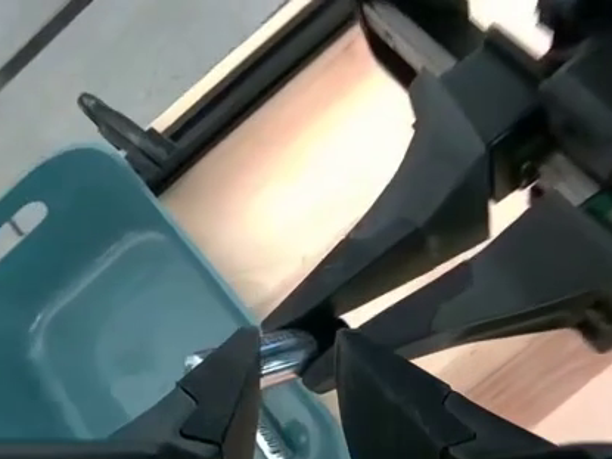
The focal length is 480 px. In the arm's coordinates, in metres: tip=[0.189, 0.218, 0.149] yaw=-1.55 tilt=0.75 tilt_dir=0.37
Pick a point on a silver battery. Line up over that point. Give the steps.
Silver battery: at (279, 351)
Spot straight below the gripper: (315, 364)
Offset right in the image ≈ -0.009 m
Offset up in the image ≈ 0.002 m
Image right, in the arm's axes = (cos(yaw), sin(yaw)) = (cos(-1.55), sin(-1.55)) = (0.021, -1.000)
Image up, in the arm's axes = (-sin(yaw), cos(yaw)) = (1.000, 0.021)
Move = offset right × image right + offset up × image up = -0.009 × (0.021, -1.000) + 0.002 × (1.000, 0.021) = (0.002, 0.009) m
Goal = tip + move = (0.189, 0.218) + (0.002, 0.009) = (0.191, 0.227) m
Length of the move = √(0.002² + 0.009²) = 0.009 m
Already lined up (within 0.02 m)? 0.009 < 0.02, so yes
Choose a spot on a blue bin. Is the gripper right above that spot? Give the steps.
Blue bin: at (75, 319)
Spot straight below the gripper: (315, 364)
Offset right in the image ≈ -0.167 m
Offset up in the image ≈ 0.050 m
Image right, in the arm's axes = (cos(yaw), sin(yaw)) = (cos(-1.55), sin(-1.55)) = (0.021, -1.000)
Image up, in the arm's axes = (-sin(yaw), cos(yaw)) = (1.000, 0.021)
Move = offset right × image right + offset up × image up = -0.167 × (0.021, -1.000) + 0.050 × (1.000, 0.021) = (0.046, 0.168) m
Goal = tip + move = (0.189, 0.218) + (0.046, 0.168) = (0.235, 0.386) m
Length of the move = √(0.046² + 0.168²) = 0.174 m
Lined up (within 0.02 m)? 0.174 ≥ 0.02, so no
